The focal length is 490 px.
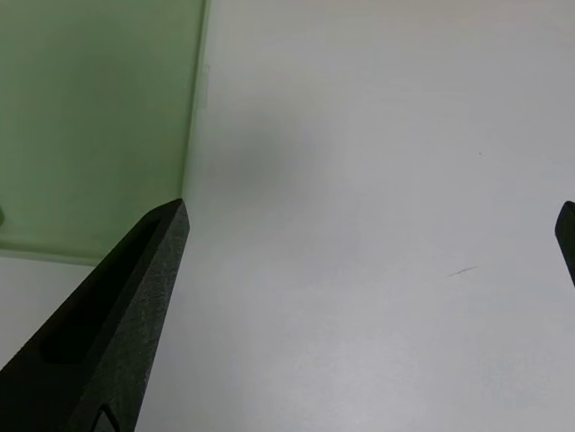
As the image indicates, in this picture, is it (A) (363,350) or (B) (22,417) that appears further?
(A) (363,350)

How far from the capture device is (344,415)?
32.2cm

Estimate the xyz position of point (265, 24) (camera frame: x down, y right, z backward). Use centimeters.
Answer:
(-13.1, -1.5, -34.2)

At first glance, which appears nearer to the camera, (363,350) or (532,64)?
(363,350)

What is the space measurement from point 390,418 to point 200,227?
0.184 m

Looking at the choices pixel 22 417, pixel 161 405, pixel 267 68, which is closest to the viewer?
pixel 22 417

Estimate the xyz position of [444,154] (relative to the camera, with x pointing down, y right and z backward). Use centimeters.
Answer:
(-4.4, 11.3, -34.2)

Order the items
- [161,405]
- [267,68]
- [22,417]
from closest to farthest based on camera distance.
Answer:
[22,417] → [161,405] → [267,68]

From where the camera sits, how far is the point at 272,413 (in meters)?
0.319

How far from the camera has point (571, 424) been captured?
1.084 ft

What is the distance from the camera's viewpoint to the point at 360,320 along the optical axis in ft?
1.076

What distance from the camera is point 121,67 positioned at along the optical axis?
332mm

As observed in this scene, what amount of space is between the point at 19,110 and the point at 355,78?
220 millimetres

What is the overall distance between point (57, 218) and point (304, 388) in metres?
0.195

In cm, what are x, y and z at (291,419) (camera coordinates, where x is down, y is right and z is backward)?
(13.6, 0.3, -31.9)

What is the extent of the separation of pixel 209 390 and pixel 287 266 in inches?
3.76

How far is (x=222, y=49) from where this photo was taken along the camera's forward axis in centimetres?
33.8

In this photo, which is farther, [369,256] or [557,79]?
[557,79]

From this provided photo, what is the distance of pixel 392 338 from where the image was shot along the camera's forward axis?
1.077ft

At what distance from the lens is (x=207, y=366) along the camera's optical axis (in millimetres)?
319

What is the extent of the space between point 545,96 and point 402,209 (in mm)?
141

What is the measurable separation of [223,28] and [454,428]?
31.9cm

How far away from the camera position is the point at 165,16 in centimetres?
33.7
